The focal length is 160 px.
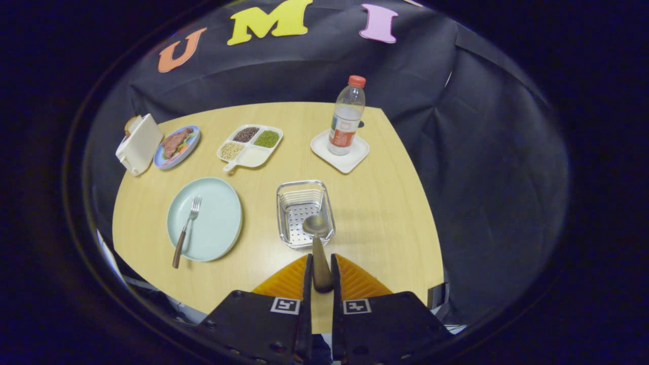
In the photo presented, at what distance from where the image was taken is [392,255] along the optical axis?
0.272 m

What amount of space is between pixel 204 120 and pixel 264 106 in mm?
266

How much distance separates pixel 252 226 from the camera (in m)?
0.281

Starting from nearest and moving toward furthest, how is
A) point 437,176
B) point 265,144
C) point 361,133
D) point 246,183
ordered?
point 246,183 < point 265,144 < point 361,133 < point 437,176

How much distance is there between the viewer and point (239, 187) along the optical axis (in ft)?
1.065

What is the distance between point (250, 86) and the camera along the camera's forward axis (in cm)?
49.6

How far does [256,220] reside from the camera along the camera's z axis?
0.949 ft

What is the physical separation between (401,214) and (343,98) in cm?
30.1

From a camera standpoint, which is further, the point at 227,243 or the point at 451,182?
the point at 451,182

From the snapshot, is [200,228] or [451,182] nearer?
[200,228]

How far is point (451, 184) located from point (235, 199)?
874 millimetres

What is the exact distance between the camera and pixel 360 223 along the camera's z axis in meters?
0.309

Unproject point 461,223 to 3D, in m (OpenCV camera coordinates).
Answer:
(0.652, 0.214, 0.585)

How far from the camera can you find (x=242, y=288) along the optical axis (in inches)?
7.97

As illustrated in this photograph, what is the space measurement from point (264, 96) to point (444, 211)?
109.2 centimetres

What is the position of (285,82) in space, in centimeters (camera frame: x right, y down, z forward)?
(-18.1, -48.5, 52.0)

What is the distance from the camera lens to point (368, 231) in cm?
29.9

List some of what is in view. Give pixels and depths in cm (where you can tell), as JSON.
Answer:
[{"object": "wire cutlery holder", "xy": [305, 214]}, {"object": "pale green plate", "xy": [218, 203], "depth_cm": 28.9}, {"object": "water bottle", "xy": [346, 117]}, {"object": "spoon", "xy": [317, 243]}, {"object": "fork", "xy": [179, 249]}]
